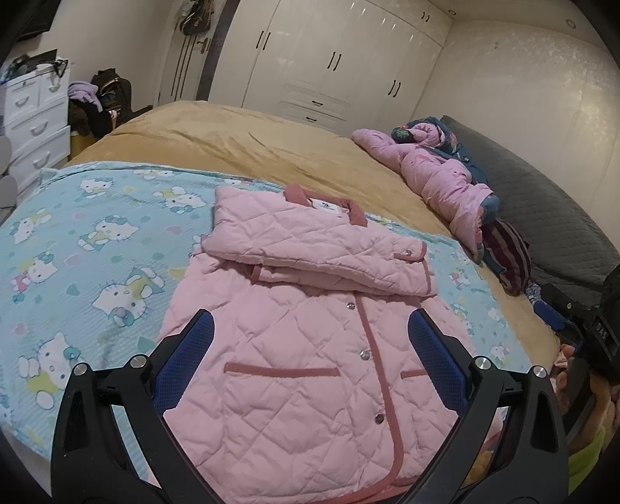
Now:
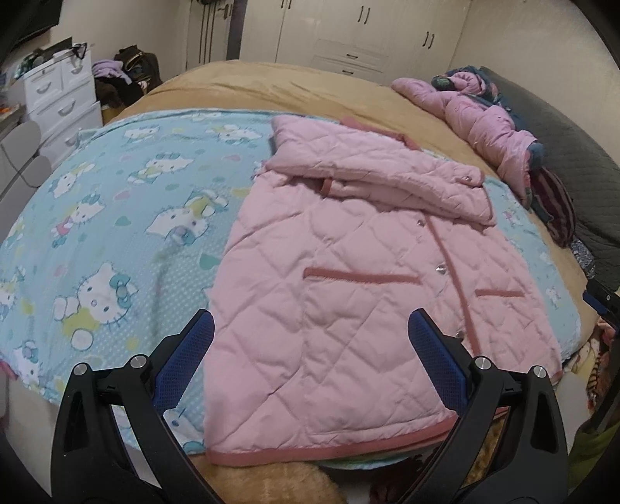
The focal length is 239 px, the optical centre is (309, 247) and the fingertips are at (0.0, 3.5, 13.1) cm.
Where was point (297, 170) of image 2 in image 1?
[229, 255]
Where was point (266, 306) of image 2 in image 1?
[191, 396]
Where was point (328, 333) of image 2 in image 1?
[245, 420]
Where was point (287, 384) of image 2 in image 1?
[211, 459]
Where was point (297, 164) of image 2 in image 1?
[229, 250]
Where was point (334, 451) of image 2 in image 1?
out of view
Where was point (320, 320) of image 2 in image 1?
[237, 410]
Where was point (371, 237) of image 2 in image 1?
[293, 328]
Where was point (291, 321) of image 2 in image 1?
[212, 410]
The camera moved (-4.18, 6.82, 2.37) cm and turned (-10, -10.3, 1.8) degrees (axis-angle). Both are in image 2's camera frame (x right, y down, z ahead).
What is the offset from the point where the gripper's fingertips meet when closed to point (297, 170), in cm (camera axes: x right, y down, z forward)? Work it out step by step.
Same point in image 1: (229, 255)
Lens distortion: too large to triangulate
Depth by eye ≈ 34.8 cm
Right of the camera ≈ -1.8 cm
Down from the camera ≈ -11.6 cm
From the fingertips = (right, down, depth) − fingertips = (-1.8, -11.6, 34.8) − (0.0, 3.5, 13.1) = (-1.8, -15.1, 21.7) cm
Is that point where the fingertips would close? no
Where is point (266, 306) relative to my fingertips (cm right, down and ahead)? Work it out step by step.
Same point in image 1: (191, 396)
Lens distortion: too large to triangulate
Depth by eye ≈ 21.1 cm
Right of the camera ≈ -3.9 cm
Down from the camera ≈ 5.4 cm
From the fingertips = (right, down, depth) − fingertips = (-3.9, 5.4, 21.1) − (0.0, 3.5, 13.1) = (-3.9, 1.9, 8.0) cm
Is that point where the fingertips would close? no
